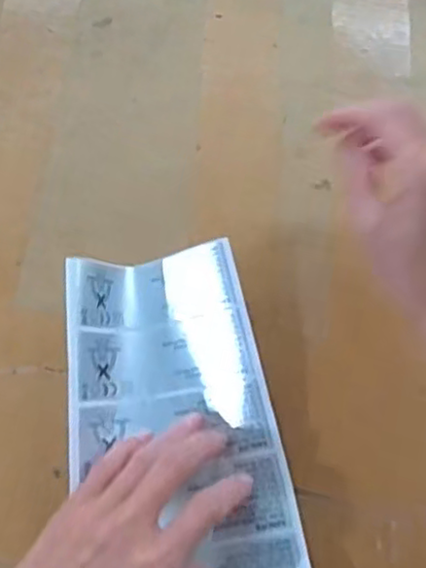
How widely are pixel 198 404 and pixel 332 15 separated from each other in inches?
12.24

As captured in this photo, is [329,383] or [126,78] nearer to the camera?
[329,383]

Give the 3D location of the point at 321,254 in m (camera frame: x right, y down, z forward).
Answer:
(0.071, -0.021, 0.449)

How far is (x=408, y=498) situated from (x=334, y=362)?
85 mm

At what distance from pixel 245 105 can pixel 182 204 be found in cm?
9.2

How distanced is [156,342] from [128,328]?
0.068 ft

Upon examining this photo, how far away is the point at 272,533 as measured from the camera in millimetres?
395

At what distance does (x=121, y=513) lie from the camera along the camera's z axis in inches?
13.48

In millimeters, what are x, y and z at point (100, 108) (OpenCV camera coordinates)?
(-83, -130, 474)

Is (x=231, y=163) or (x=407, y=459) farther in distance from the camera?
(x=231, y=163)

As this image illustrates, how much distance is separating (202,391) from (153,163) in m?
0.16

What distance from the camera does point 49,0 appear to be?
49.7cm

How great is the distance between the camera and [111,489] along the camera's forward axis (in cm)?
35.7

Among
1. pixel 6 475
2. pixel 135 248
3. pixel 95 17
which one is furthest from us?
pixel 95 17

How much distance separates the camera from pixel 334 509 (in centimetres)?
41.3

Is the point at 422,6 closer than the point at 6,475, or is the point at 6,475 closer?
the point at 6,475

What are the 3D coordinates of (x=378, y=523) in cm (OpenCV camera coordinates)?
(9.3, 13.4, 41.0)

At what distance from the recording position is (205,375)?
16.49 inches

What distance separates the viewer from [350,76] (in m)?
0.49

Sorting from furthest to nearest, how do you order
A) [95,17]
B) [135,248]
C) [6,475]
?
[95,17]
[135,248]
[6,475]

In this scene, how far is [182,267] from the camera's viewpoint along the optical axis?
17.04 inches

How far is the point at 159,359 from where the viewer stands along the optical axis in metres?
0.42

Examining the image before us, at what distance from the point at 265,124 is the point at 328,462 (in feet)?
0.76
